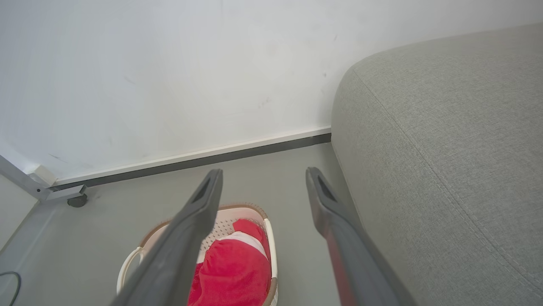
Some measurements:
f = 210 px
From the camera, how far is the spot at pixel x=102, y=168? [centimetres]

82.4 cm

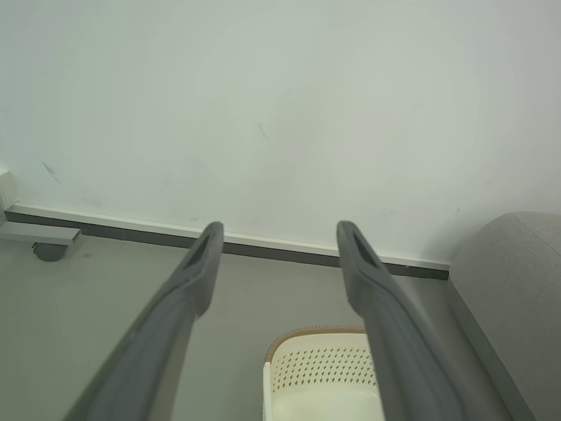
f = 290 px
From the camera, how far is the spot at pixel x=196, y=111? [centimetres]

61.7 cm

